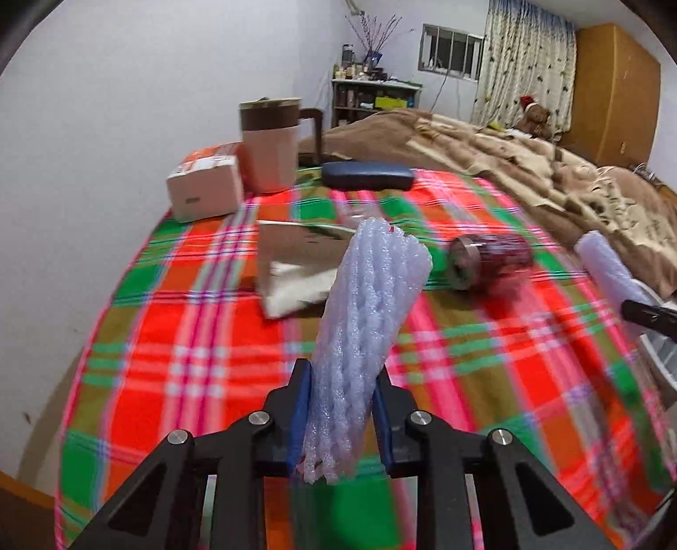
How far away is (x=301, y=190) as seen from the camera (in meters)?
0.37

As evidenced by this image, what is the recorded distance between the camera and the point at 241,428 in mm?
68

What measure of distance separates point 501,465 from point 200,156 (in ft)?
1.34

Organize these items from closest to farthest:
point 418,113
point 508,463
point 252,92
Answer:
point 508,463
point 252,92
point 418,113

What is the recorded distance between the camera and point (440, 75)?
1.90m

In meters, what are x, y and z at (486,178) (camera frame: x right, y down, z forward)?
(0.373, -0.252, 0.588)

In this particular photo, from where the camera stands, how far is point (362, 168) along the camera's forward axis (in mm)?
388

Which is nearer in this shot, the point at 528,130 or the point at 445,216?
the point at 445,216

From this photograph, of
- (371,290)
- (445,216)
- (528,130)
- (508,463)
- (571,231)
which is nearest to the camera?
(508,463)

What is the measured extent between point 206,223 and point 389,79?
8.360ft

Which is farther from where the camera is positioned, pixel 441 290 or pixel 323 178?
pixel 323 178

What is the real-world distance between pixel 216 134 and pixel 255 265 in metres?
1.05

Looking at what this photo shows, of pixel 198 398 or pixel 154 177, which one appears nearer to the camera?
pixel 198 398

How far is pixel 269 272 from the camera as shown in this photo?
8.17 inches

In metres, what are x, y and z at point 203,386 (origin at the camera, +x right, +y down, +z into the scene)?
(-0.088, 0.071, 0.151)

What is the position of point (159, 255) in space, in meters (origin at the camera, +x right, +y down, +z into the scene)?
(-0.195, -0.024, 0.251)

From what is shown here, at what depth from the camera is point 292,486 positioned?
0.11m

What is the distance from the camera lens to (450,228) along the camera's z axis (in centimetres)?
31.4

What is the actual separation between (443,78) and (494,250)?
2637 millimetres

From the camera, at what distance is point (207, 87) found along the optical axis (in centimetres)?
81.1

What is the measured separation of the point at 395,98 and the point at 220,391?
8.161 feet

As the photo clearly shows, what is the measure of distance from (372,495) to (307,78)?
2066 mm

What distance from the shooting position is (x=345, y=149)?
0.54 m
